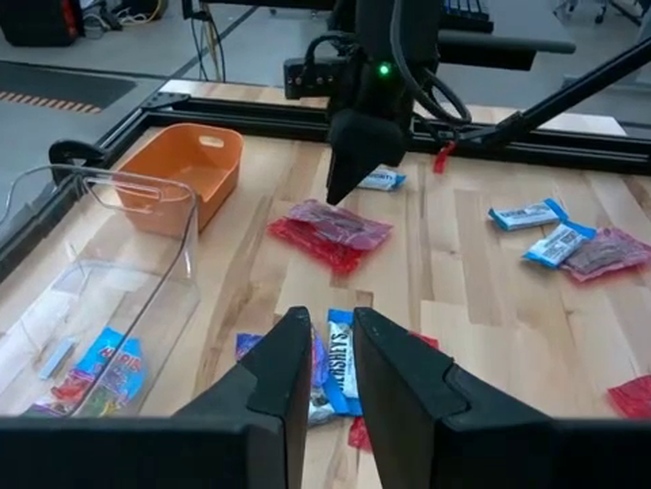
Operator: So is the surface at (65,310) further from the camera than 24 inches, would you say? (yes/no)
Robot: no
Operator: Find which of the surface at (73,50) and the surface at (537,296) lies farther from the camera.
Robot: Farther: the surface at (73,50)
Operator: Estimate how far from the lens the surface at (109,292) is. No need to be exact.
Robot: Around 16 inches.
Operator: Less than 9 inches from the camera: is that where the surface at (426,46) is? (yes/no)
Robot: no
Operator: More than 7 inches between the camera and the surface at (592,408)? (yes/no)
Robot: yes
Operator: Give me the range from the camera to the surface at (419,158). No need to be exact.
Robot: About 25 inches.
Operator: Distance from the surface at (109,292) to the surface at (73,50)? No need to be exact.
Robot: approx 152 inches
